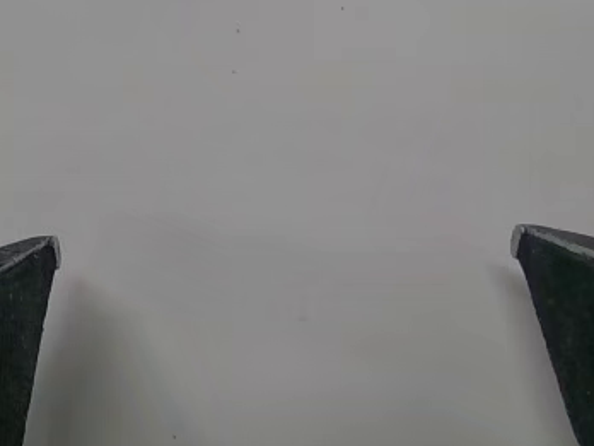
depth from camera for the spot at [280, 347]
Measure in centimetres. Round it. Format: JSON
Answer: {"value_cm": 10}
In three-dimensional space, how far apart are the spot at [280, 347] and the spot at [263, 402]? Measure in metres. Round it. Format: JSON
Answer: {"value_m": 0.01}
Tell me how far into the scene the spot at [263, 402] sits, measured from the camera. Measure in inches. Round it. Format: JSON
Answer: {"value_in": 4}
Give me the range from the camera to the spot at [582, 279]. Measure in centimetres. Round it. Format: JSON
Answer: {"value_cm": 9}
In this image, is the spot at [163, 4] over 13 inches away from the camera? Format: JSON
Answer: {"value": false}
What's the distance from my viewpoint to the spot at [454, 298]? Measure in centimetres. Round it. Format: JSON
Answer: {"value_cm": 11}
